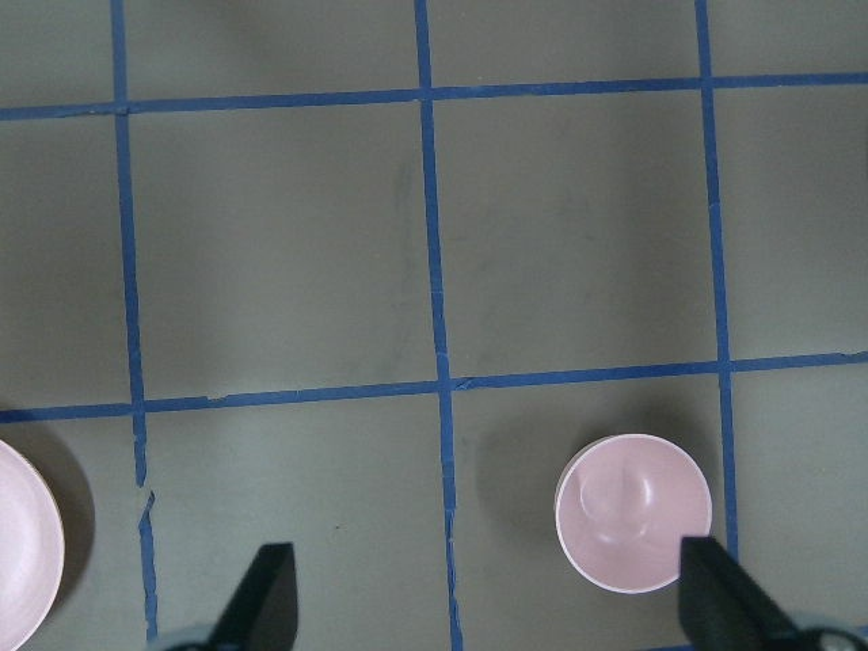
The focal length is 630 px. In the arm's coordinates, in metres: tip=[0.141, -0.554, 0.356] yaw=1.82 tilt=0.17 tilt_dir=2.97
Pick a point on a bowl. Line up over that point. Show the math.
Bowl: pixel (631, 495)
Going straight down, the gripper lands at: (426, 422)
Gap right in the image ≈ 0.168 m
Gap up in the image ≈ -0.065 m
Image right, in the arm's axes = (cos(yaw), sin(yaw)) = (cos(1.82), sin(1.82)) = (-0.247, 0.969)
Image up, in the arm's axes = (-sin(yaw), cos(yaw)) = (-0.969, -0.247)
Move = gap right · image right + gap up · image up = 0.168 · (-0.247, 0.969) + (-0.065) · (-0.969, -0.247) = (0.021, 0.179) m
New position = tip + move = (0.141, -0.554) + (0.021, 0.179) = (0.162, -0.375) m
Distance to move = √(0.021² + 0.179²) = 0.180 m
Lined up to begin with (within 0.02 m)? 0.180 ≥ 0.02, so no
